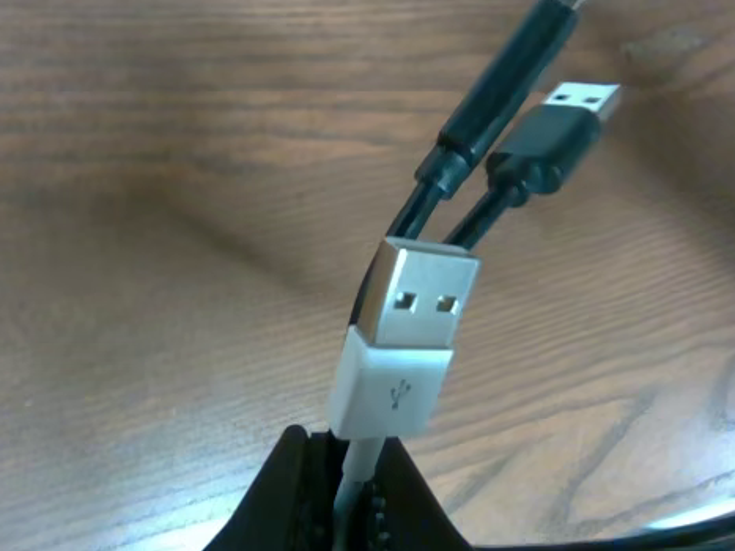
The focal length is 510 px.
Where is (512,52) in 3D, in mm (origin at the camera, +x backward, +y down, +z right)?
(-92, -39, 26)

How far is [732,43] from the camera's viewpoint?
41.7cm

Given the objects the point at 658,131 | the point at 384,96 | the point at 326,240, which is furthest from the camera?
the point at 658,131

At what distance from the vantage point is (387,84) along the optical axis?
0.975ft

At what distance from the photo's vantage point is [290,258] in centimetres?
25.8

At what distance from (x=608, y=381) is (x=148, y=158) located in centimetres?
28.8

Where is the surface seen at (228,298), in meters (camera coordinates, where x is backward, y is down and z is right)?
(-0.244, 0.011, -0.067)

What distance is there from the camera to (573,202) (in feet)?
1.084

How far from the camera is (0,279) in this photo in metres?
0.211

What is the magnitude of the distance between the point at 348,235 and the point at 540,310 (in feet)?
0.409

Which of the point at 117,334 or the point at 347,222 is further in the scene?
the point at 347,222

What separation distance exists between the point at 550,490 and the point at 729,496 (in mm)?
137

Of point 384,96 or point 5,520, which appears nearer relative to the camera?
point 5,520

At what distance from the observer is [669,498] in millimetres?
316

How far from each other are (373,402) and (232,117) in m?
0.221

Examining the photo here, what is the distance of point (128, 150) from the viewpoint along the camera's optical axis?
239 millimetres

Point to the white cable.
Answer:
(403, 340)

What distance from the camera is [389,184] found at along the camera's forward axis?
286 millimetres
